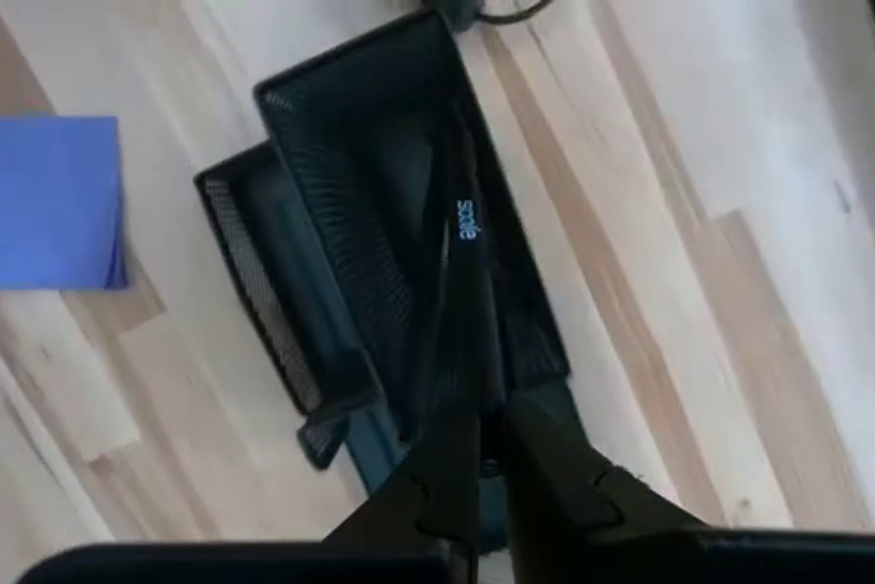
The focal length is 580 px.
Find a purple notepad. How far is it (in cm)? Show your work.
Location: (34, 193)
Endpoints: (33, 116), (37, 288)
Size in the image = sqrt((37 - 33)**2 + (288 - 116)**2) = 172 px
Actual size ~ 7.6 cm
Distance from the camera = focal length * actual size / size in the image = 580 * 7.6 / 172 = 25.6 cm
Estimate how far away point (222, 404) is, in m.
0.275
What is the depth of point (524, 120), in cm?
23.7
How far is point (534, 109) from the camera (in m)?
0.236
